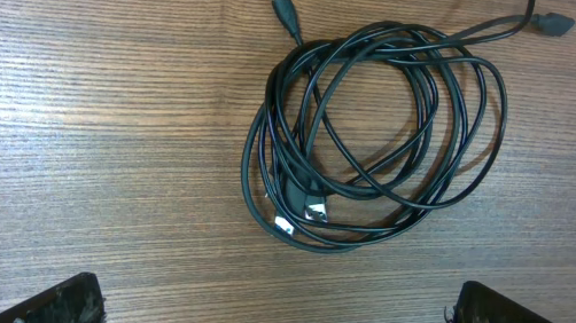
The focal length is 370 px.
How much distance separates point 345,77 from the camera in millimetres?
223

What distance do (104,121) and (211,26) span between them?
7.8 centimetres

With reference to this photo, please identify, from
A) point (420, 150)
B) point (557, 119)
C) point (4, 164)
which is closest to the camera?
point (4, 164)

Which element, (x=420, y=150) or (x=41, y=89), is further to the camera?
(x=420, y=150)

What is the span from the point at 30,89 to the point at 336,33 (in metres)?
0.17

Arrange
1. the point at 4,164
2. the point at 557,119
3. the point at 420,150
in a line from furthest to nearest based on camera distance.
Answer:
the point at 557,119 > the point at 420,150 > the point at 4,164

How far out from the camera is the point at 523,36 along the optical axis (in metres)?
0.25

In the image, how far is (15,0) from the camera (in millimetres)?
187

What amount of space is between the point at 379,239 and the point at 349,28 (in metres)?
0.13

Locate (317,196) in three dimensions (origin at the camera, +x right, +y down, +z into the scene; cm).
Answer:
(1.6, 1.9, 20.0)

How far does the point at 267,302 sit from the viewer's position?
21.8 cm

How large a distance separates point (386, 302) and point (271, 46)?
17.2 cm

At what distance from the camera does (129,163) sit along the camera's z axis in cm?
19.9

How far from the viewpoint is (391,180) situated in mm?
232

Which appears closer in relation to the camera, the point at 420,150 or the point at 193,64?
the point at 193,64

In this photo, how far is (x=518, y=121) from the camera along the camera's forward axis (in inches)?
9.80

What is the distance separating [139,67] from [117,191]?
0.07 m

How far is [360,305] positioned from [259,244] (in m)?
0.07

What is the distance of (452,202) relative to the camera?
214mm

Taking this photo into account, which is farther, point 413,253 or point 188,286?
point 413,253

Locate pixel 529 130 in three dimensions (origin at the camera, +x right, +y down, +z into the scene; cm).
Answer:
(16.2, -2.1, 25.1)

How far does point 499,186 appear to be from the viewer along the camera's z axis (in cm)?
24.7

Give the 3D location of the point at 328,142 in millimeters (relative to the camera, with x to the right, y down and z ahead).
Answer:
(24, -11, 222)
